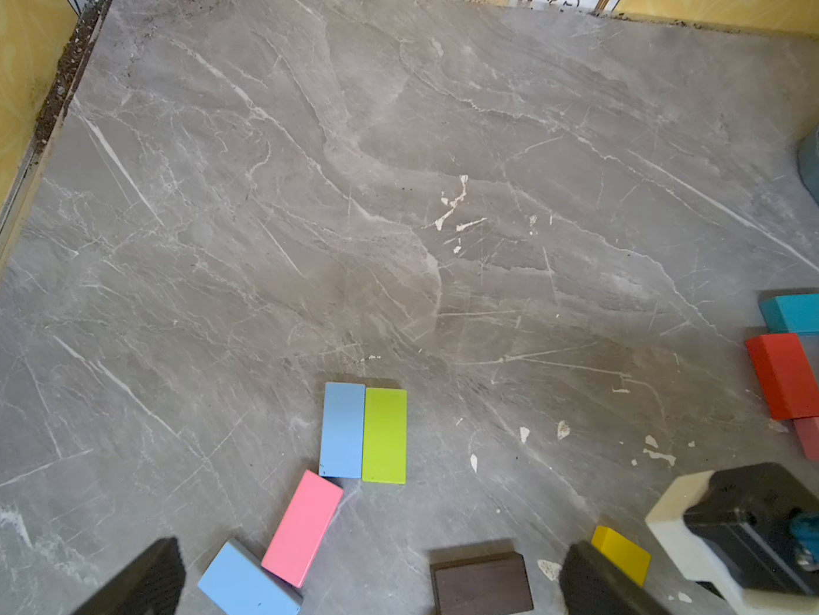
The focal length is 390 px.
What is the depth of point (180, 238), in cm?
32.7
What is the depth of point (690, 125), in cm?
38.8
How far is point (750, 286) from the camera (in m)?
0.337
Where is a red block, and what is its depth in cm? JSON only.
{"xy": [784, 372], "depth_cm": 30.0}
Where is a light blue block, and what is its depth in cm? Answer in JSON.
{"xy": [246, 591], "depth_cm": 24.1}
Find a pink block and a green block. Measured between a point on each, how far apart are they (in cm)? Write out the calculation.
Pink block: at (305, 523), depth: about 25.4 cm
Green block: at (386, 403), depth: about 27.9 cm
Offset in the image plane: about 8.7 cm
Depth offset = 27.9 - 25.4 = 2.5 cm
Distance = sqrt(offset in the image plane^2 + depth offset^2) = sqrt(8.7^2 + 2.5^2) = 9.1 cm
